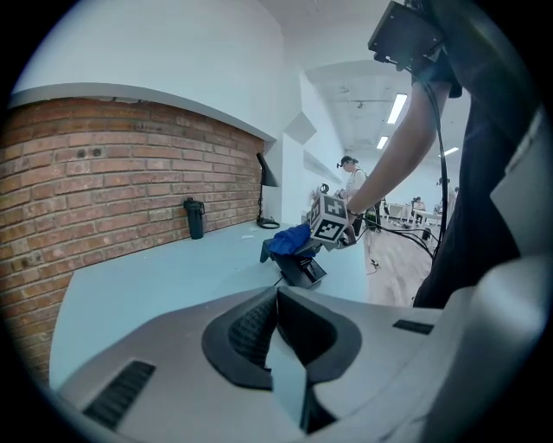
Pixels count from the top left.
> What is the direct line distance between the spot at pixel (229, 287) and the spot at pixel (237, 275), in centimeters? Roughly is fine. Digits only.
6
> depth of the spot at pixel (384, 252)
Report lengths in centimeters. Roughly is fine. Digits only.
229
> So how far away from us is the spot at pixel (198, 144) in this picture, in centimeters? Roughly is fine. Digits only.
58
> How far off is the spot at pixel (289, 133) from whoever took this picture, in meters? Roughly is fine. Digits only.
0.96
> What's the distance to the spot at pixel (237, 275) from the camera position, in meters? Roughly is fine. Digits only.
0.37
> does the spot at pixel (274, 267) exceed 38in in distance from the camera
no
